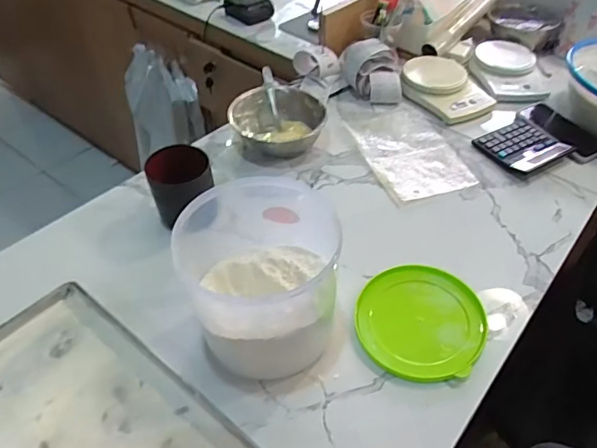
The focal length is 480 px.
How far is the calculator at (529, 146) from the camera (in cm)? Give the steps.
Opposite edges: (472, 141), (574, 150)
Real size ≈ 18.4 cm
Size in pixels = √((574 - 472)² + (150 - 141)²) = 102 px
Depth = focal length × real size / size in pixels = 480 × 18.4 / 102 = 86.6 cm
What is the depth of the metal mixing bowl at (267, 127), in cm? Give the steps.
Opposite edges: (227, 117), (326, 117)
Real size ≈ 16.9 cm
Size in pixels = 326 - 227 = 99 px
Depth = focal length × real size / size in pixels = 480 × 16.9 / 99 = 81.9 cm
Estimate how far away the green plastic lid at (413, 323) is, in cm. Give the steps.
Opposite edges: (354, 323), (487, 323)
Real size ≈ 16.6 cm
Size in pixels = 487 - 354 = 133 px
Depth = focal length × real size / size in pixels = 480 × 16.6 / 133 = 59.9 cm
